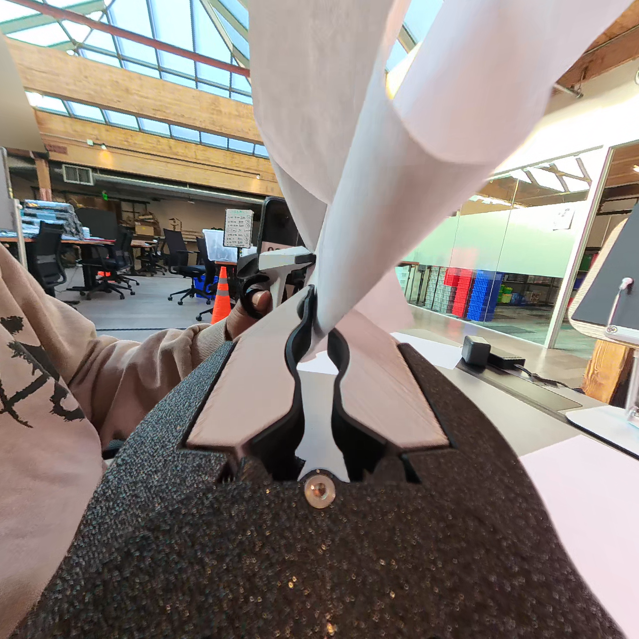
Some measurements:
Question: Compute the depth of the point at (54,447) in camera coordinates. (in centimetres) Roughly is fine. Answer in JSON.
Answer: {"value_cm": 22}

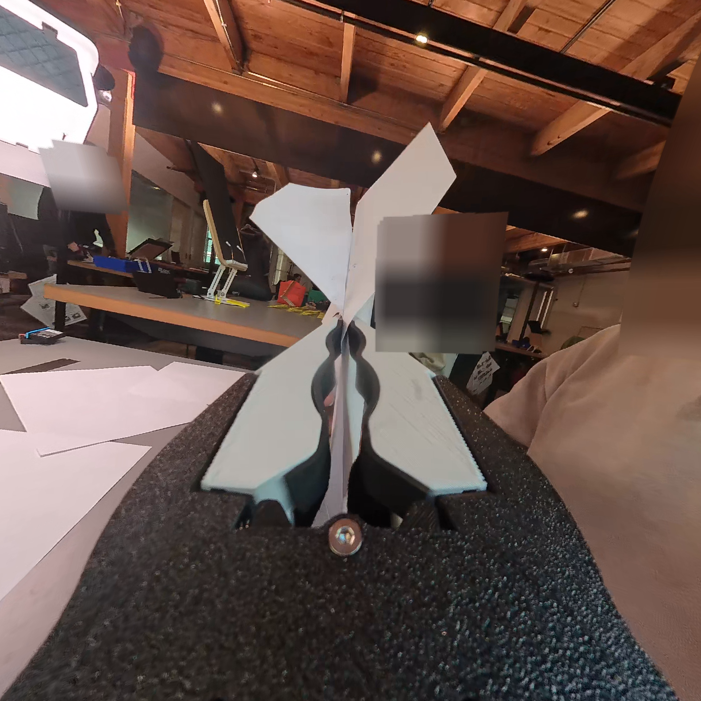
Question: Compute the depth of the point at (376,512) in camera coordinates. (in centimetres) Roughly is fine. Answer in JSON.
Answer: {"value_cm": 18}

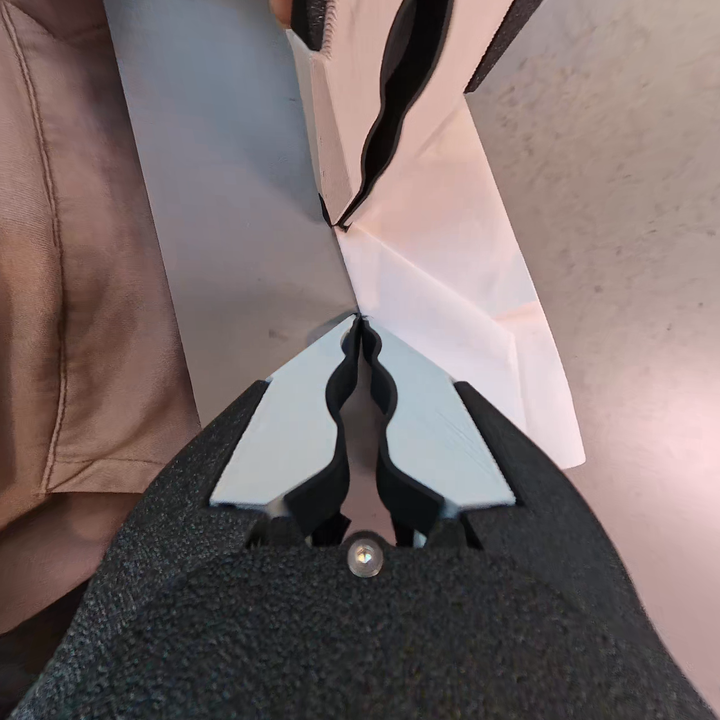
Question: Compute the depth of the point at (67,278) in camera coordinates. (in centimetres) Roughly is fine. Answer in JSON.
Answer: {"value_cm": 17}

